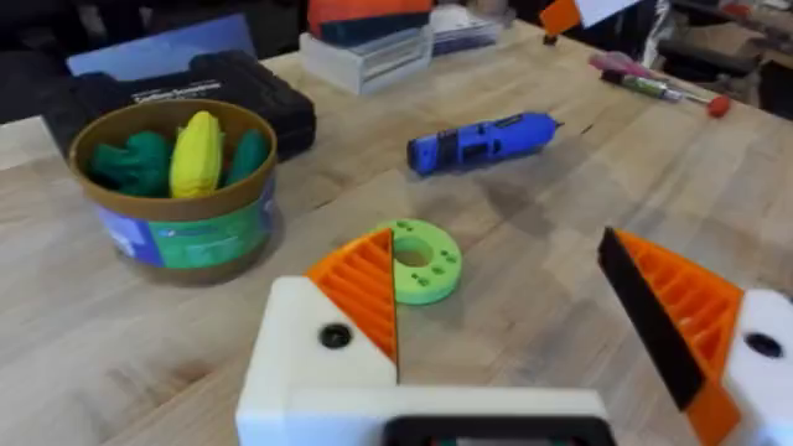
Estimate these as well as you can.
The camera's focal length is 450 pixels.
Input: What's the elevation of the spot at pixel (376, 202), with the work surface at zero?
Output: Approx. 0.0 centimeters.
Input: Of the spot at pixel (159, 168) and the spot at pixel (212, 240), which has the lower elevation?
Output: The spot at pixel (212, 240).
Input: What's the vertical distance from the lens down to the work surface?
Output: Approx. 29.1 centimeters.
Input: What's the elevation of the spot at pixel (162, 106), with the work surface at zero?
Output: Approx. 9.4 centimeters.
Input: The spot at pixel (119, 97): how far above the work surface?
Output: Approx. 6.0 centimeters.
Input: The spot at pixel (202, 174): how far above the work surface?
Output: Approx. 8.4 centimeters.
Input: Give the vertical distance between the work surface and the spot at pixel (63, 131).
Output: Approx. 5.6 centimeters.
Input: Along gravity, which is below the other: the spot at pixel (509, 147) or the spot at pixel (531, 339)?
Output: The spot at pixel (531, 339).
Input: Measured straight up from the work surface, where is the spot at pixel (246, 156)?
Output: Approx. 8.8 centimeters.
